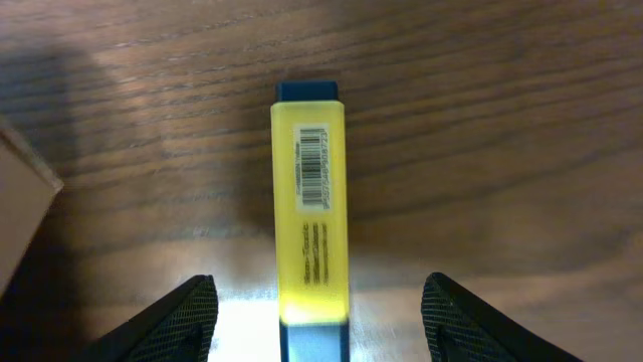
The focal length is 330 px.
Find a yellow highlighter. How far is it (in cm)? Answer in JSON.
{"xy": [308, 149], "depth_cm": 10.9}
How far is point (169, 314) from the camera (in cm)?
6.9
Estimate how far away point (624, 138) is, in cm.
12.5
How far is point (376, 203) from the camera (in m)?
0.12
